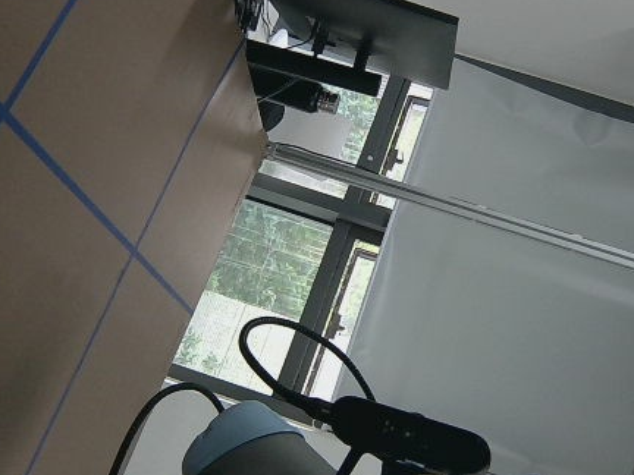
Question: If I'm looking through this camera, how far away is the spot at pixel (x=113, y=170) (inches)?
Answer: 34.3 inches

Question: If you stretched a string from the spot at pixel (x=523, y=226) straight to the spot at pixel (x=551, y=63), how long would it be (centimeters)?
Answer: 169.2 centimeters

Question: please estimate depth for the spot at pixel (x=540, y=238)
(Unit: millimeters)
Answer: 1386 millimeters

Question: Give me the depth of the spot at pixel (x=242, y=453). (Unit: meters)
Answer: 0.485 meters

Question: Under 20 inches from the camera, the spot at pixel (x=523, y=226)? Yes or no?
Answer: no

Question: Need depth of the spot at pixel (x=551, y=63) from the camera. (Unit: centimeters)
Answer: 281.6 centimeters

